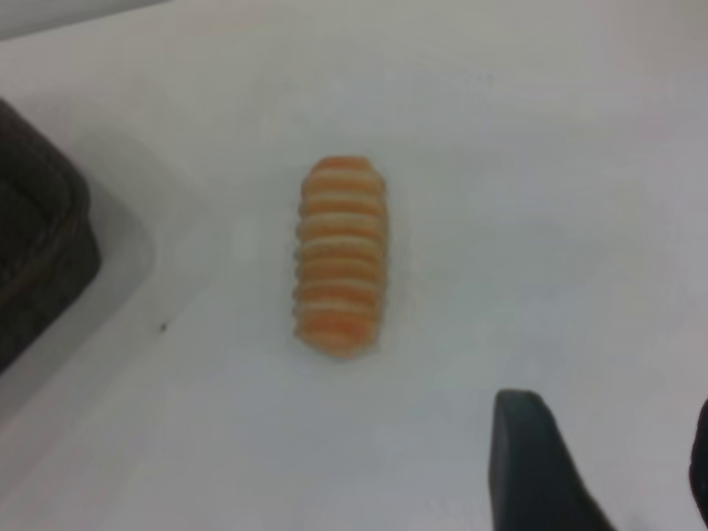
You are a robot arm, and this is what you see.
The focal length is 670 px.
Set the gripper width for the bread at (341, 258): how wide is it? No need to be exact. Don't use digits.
Six centimetres
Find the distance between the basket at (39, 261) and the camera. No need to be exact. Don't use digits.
Forty-five centimetres
